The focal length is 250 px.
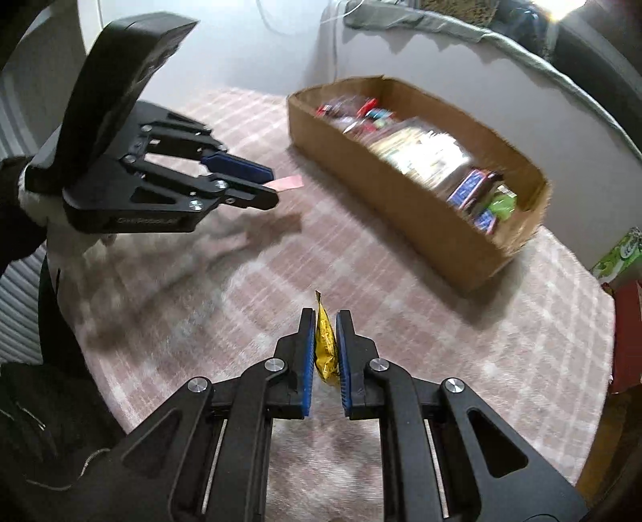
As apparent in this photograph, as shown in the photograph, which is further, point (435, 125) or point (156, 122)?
point (435, 125)

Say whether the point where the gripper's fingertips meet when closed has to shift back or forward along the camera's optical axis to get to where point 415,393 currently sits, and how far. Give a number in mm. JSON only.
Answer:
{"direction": "back", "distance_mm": 68}

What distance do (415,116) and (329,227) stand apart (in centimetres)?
21.3

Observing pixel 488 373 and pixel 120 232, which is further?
pixel 488 373

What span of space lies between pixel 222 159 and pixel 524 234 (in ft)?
0.768

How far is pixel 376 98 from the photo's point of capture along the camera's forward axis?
29.7cm

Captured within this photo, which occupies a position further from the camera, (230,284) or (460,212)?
(230,284)

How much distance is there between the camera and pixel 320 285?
176 millimetres

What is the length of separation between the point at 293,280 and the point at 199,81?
501 millimetres

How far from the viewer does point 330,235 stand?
7.91 inches

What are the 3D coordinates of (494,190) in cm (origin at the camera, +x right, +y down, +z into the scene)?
(15.3, -5.7, 17.6)

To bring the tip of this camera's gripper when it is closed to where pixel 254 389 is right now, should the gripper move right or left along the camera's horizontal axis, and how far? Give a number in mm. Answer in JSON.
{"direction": "left", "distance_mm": 21}

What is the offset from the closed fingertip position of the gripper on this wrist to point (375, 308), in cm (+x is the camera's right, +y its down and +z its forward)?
(3.6, 0.2, 3.8)

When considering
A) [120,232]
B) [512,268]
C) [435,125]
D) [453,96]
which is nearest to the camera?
[120,232]

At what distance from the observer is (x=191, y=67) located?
0.348 m

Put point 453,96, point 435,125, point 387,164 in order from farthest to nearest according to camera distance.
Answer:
point 453,96, point 435,125, point 387,164

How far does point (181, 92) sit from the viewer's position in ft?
1.213

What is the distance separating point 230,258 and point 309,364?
13.1 cm

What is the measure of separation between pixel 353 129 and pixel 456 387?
0.233m

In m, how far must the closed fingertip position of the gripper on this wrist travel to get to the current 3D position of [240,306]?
0.069

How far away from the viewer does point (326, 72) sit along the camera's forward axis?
0.669 metres

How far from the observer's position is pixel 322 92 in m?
0.246

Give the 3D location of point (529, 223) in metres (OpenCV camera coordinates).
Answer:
(0.175, -0.025, 0.152)

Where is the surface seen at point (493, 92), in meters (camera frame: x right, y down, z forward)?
(0.427, -0.401, 0.404)

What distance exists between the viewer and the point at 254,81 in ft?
1.653

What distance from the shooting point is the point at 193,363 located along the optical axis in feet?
0.459

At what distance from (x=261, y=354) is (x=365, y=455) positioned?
3.69 inches
